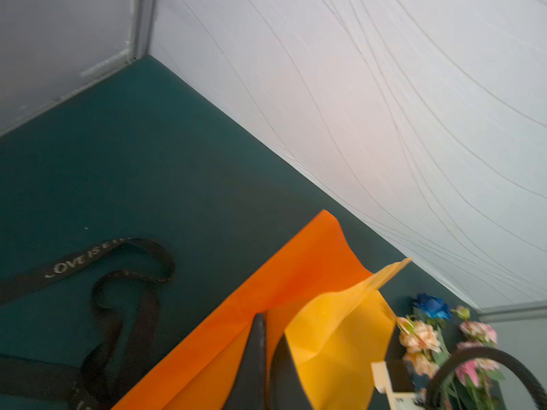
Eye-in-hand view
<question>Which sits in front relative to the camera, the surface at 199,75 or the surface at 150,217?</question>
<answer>The surface at 150,217</answer>
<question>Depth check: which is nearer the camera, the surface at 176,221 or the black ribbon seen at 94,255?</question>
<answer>The black ribbon seen at 94,255</answer>
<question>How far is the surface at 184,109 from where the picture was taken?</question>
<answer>44.7 cm</answer>
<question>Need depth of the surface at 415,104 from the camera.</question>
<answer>41.0 cm</answer>
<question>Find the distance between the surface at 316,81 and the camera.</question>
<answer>42.8 cm</answer>
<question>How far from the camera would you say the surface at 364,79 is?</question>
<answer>40.6 cm</answer>
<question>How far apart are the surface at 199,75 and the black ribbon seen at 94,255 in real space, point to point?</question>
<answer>37.9 cm</answer>
